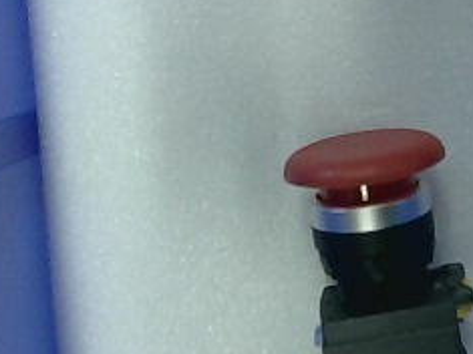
Input: Depth of the red cap from the viewer?
Output: Approximately 207mm.
Input: The red cap: how long?
Output: I'd put the red cap at 37mm.
